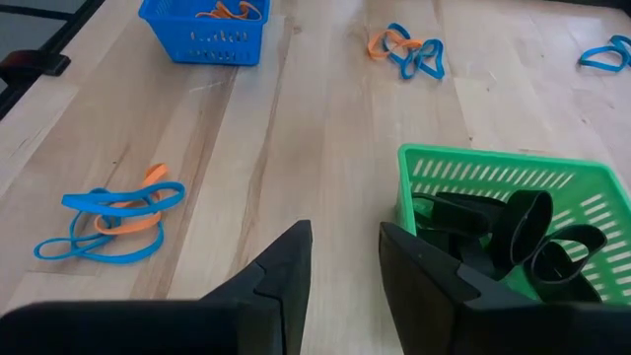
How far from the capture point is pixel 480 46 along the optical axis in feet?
1.296

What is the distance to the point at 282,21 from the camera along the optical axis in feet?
1.277

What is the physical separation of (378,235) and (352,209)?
0.092ft

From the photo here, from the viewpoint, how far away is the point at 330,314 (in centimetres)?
20.6

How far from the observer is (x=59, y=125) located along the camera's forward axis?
0.271 metres

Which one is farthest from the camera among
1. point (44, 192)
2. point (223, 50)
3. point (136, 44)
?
point (136, 44)

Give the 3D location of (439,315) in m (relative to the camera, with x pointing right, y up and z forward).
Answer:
(0.025, -0.028, 0.065)

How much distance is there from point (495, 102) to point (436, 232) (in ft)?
0.648

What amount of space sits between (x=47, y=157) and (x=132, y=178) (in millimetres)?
73

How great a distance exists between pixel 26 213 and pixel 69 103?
11.3cm

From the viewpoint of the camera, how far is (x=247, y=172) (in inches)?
10.31

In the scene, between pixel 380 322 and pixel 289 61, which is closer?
pixel 380 322

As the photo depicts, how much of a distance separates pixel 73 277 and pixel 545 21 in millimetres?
607

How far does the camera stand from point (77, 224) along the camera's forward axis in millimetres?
223

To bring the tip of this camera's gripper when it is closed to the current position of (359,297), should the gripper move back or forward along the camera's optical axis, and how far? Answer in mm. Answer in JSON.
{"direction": "forward", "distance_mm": 104}

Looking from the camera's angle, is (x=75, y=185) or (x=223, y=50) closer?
(x=75, y=185)

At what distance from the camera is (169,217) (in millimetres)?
234

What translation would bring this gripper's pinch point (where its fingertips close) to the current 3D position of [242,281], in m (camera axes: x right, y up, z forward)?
(-0.026, -0.002, -0.045)

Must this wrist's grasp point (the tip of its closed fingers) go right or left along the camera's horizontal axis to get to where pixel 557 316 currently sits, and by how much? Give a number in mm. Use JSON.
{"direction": "right", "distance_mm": 18}

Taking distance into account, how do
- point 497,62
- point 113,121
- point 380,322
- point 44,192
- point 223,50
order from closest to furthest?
point 380,322, point 44,192, point 113,121, point 223,50, point 497,62

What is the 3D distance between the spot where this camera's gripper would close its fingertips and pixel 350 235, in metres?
0.132

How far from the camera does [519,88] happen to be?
0.354 m

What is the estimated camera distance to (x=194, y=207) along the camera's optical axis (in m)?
0.240

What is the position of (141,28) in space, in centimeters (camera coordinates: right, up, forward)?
(-20.0, 17.1, 35.8)

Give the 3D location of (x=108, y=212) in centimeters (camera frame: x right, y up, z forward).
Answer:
(-13.9, -2.2, 21.0)

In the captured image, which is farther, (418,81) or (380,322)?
(418,81)

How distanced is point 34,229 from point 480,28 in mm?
517
